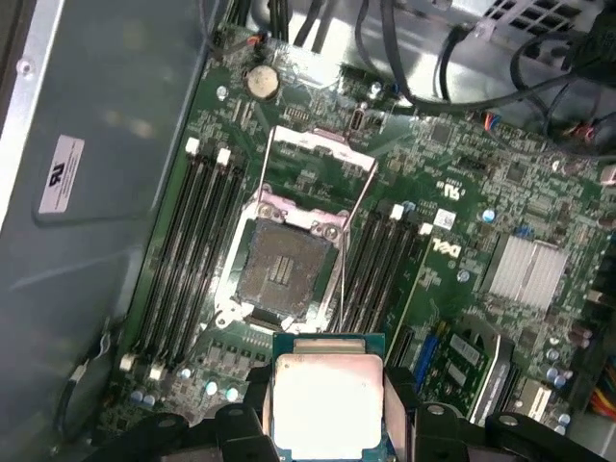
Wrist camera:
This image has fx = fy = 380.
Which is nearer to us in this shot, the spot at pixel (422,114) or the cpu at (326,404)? Out of the spot at pixel (422,114) and the cpu at (326,404), closest to the camera is the cpu at (326,404).
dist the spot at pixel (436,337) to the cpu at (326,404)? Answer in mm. The segment joining the spot at pixel (436,337) and the cpu at (326,404) has a length of 143 mm.
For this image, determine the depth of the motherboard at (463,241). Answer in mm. Measured from the camera, the motherboard at (463,241) is 265 mm away.
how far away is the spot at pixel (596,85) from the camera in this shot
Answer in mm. The z-distance from the camera to the spot at pixel (596,85) is 258 mm.
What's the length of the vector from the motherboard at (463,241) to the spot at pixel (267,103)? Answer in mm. From the motherboard at (463,241) to the spot at pixel (267,103) it is 164 mm.
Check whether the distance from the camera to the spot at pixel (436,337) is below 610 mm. yes
